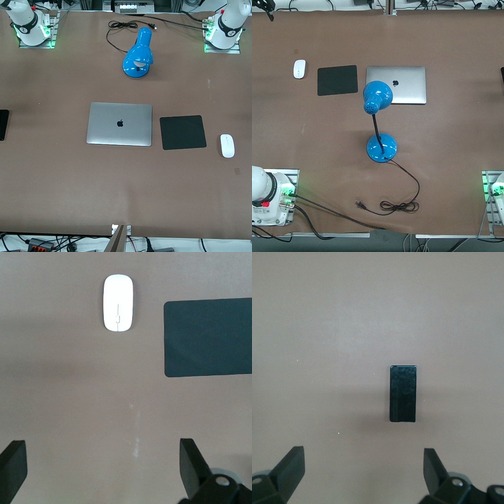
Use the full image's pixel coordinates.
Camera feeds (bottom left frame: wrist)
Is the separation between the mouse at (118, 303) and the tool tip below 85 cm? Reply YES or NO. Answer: YES
